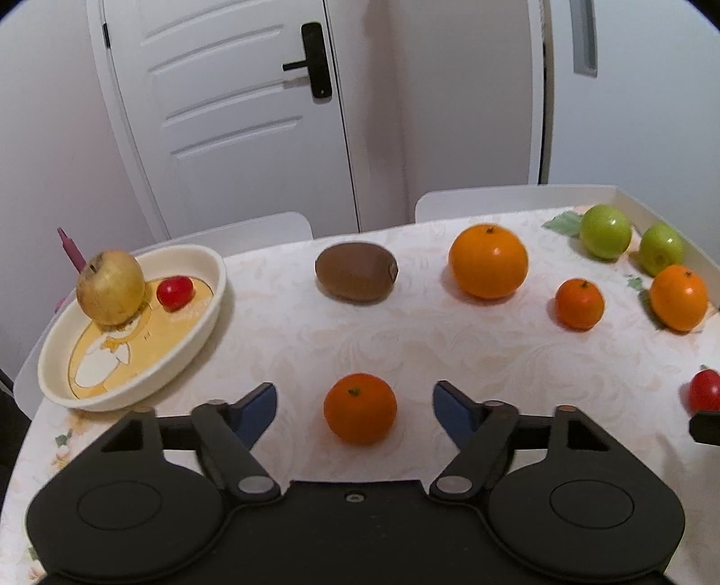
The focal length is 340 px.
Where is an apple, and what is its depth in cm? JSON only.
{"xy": [606, 230], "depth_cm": 23.7}
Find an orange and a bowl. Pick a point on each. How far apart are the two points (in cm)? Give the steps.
Orange: at (361, 405), depth ≈ 15.3 cm
Bowl: at (201, 263), depth ≈ 29.0 cm
Gap in the image plane ≈ 17.3 cm
Depth gap = 29.0 - 15.3 = 13.7 cm
Total distance = sqrt(gap in the image plane^2 + depth gap^2) = sqrt(17.3^2 + 13.7^2) = 22.1 cm
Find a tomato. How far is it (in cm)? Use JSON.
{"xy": [176, 291], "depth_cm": 25.9}
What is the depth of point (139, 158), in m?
0.954
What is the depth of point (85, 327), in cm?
26.0
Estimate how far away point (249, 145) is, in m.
1.009
